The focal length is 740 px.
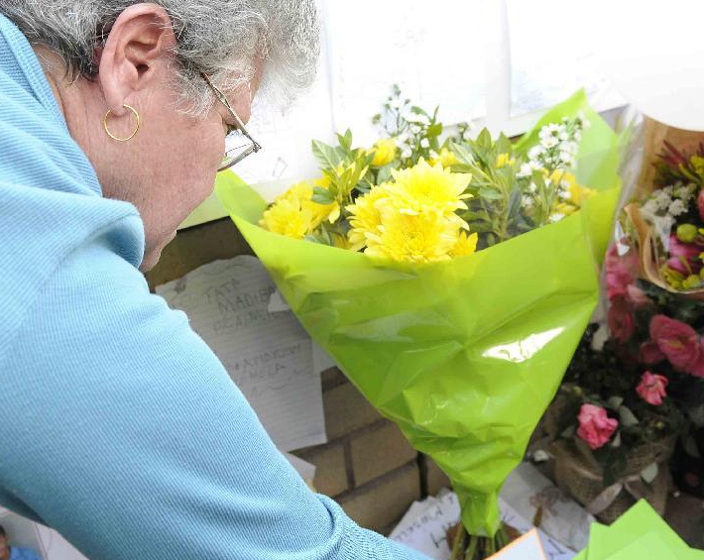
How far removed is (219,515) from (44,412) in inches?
5.3

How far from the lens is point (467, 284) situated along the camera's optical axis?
81 cm

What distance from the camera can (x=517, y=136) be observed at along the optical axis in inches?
48.2

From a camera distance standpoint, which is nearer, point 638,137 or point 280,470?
point 280,470

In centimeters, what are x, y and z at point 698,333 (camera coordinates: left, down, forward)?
(-48, 7, 103)

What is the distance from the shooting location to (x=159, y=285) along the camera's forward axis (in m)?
1.01

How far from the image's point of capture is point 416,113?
100 centimetres

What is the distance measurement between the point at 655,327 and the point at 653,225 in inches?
6.8

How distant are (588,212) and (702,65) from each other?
0.67 feet

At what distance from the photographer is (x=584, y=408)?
111 cm

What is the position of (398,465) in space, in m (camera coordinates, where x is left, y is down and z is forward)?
(-0.08, 0.33, 1.33)

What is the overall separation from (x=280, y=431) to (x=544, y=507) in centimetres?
46

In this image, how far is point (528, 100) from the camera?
1200 mm

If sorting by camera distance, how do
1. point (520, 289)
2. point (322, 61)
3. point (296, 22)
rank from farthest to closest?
point (322, 61), point (520, 289), point (296, 22)

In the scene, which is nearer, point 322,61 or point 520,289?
point 520,289

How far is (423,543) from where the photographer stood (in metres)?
1.22

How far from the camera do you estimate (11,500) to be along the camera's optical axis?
1.65 ft

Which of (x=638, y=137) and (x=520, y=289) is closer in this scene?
(x=520, y=289)

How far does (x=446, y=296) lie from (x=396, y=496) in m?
0.64

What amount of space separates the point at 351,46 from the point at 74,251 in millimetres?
616

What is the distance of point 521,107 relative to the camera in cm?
119

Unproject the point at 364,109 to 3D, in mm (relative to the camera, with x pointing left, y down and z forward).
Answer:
(-18, -241, 1042)

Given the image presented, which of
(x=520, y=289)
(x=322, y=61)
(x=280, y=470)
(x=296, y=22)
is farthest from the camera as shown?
(x=322, y=61)
